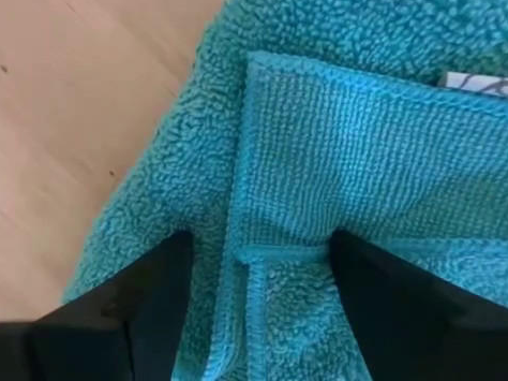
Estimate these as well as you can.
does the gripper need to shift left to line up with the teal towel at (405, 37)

no

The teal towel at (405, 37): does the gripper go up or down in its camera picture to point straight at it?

Shift up, then it points at the teal towel at (405, 37).

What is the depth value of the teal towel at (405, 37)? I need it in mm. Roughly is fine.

The camera is 92 mm from the teal towel at (405, 37).

